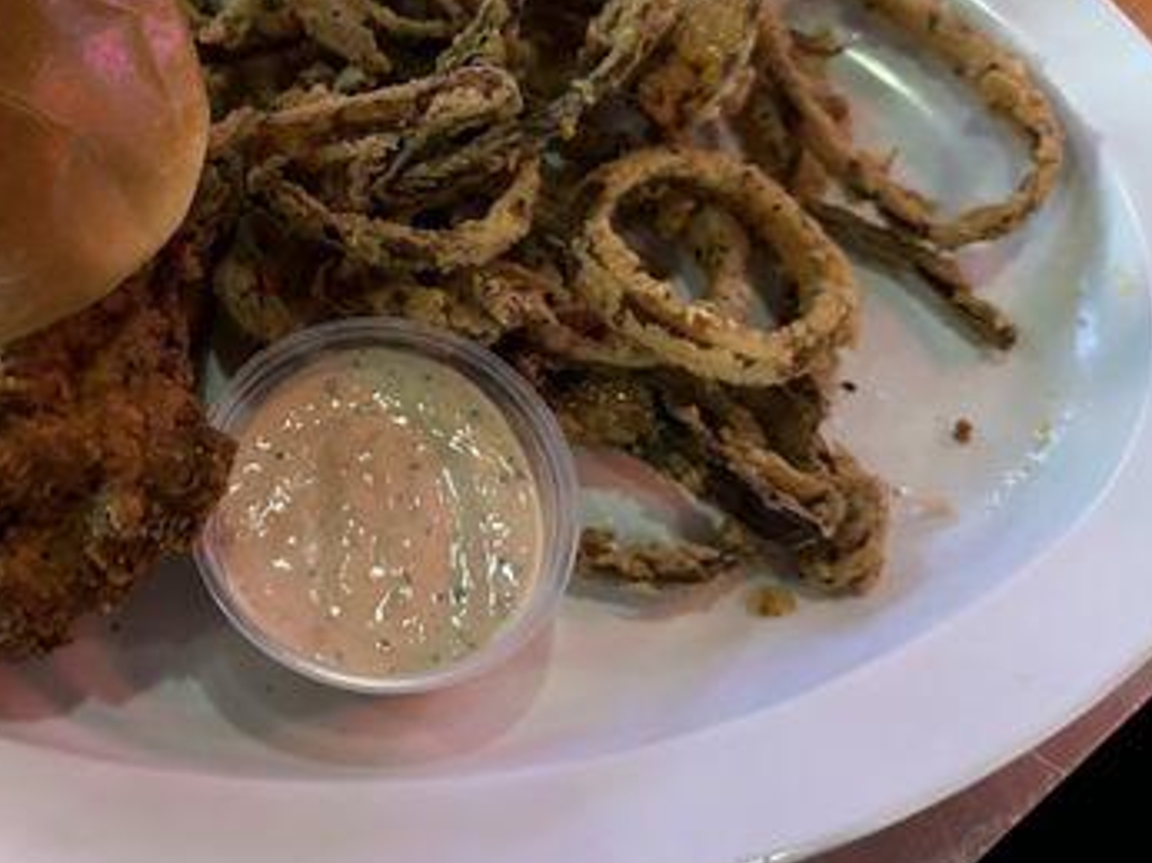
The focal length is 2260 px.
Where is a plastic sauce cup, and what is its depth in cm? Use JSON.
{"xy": [527, 438], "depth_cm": 40.4}
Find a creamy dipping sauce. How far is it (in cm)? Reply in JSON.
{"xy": [381, 514], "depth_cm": 38.5}
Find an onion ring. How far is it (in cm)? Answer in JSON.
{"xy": [957, 54], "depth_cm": 46.3}
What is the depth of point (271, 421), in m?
0.402
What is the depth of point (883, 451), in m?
0.426
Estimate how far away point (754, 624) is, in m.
0.402
